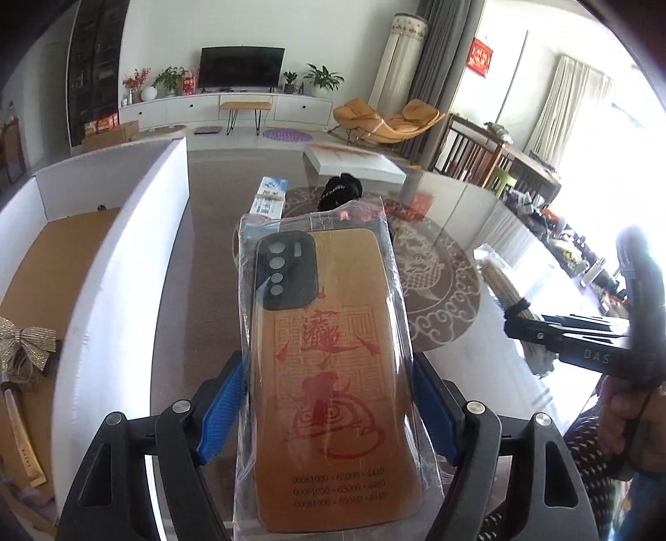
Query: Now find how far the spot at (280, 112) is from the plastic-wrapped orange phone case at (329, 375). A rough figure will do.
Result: Around 2926 mm
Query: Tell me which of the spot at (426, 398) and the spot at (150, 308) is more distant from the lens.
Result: The spot at (150, 308)
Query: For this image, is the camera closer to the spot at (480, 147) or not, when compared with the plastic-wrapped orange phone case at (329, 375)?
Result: No
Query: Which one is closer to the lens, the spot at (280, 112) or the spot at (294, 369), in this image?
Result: The spot at (294, 369)
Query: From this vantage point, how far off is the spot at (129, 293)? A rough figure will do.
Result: Around 142 mm
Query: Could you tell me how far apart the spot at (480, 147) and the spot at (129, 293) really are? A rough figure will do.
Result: Around 2549 mm
